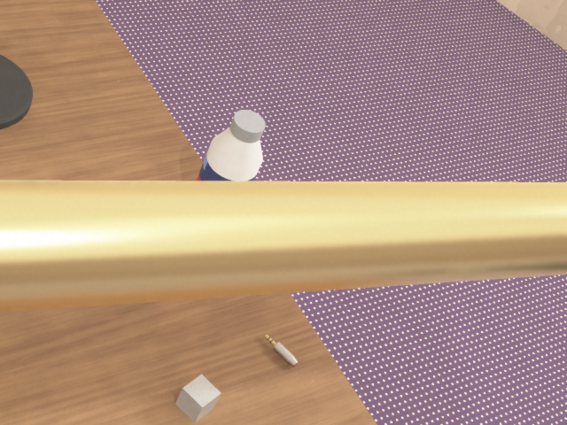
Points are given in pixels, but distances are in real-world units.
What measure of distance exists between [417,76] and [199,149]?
2.429ft

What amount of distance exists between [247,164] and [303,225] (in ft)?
1.78

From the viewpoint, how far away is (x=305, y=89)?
2.73 metres

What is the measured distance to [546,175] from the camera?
2817 mm

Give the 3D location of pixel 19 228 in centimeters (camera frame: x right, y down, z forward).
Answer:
(-9.8, 0.6, 41.6)

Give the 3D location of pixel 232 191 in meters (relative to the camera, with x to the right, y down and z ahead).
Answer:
(-0.022, -0.009, 0.481)

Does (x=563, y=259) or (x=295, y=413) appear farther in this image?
(x=295, y=413)

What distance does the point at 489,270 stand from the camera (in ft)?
1.86

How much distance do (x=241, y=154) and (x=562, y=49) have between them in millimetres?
2434

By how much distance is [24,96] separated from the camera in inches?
43.90

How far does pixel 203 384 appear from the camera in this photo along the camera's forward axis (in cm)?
93.8

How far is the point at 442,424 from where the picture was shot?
7.072ft

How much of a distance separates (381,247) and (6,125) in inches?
26.06

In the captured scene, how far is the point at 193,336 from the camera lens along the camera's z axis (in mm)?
999

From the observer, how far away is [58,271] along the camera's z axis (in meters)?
0.42

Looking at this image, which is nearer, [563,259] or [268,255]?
[268,255]

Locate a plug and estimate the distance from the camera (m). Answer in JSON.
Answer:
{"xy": [283, 351], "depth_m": 1.011}

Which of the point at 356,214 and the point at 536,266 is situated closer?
the point at 356,214
